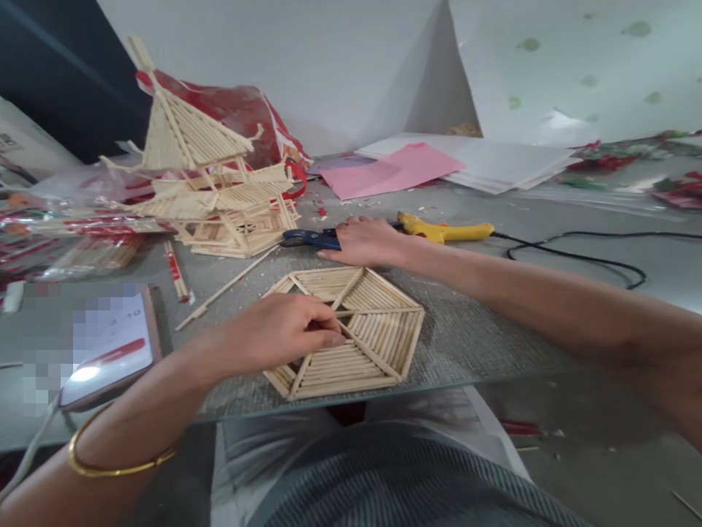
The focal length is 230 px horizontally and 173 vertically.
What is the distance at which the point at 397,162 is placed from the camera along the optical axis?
1.963ft

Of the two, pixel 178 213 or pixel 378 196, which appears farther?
pixel 378 196

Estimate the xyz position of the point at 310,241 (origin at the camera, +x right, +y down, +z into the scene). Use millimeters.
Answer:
(-61, -43, 339)

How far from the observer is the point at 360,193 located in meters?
0.51

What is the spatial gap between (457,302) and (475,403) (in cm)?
28.3

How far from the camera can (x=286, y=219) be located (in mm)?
363

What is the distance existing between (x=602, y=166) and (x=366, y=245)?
62.4 cm

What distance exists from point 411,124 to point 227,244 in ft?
2.77

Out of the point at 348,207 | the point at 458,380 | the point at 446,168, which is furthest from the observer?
the point at 446,168

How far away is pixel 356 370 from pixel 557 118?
959 millimetres

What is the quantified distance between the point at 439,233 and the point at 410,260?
0.12m

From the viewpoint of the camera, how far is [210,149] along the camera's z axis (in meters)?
0.25

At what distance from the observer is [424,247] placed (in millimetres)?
239

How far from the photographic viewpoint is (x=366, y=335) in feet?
0.73

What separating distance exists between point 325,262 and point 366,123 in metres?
0.79

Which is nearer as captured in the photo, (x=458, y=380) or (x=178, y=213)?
(x=458, y=380)

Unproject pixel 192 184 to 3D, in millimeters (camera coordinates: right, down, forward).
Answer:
(-243, -160, 338)

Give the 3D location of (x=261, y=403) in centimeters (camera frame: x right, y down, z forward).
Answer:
(-7.3, 15.0, 18.6)

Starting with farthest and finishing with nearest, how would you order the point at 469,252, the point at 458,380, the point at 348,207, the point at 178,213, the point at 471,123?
the point at 471,123, the point at 348,207, the point at 178,213, the point at 469,252, the point at 458,380

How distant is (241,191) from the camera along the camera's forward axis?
0.969 ft

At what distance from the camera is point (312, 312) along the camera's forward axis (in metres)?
0.18

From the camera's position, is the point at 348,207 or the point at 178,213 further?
the point at 348,207

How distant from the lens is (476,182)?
476 millimetres
